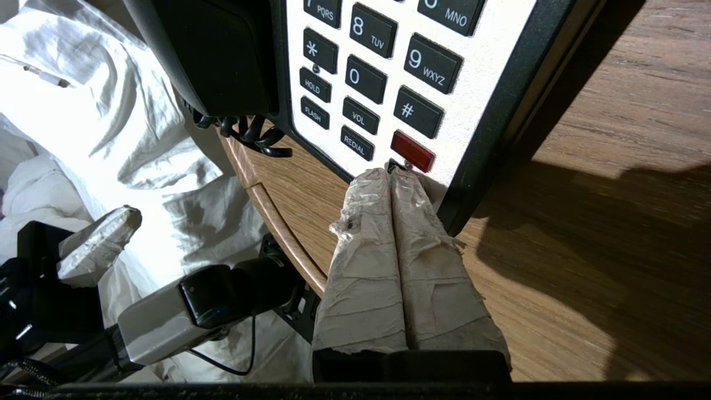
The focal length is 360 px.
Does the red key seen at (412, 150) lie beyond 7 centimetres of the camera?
Yep
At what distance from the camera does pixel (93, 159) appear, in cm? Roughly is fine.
51 centimetres
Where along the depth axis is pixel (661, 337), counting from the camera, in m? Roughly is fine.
0.12 metres
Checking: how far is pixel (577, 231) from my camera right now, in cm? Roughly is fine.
12 centimetres
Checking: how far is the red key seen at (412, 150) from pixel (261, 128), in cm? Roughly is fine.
9 centimetres
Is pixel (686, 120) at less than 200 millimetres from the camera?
Yep
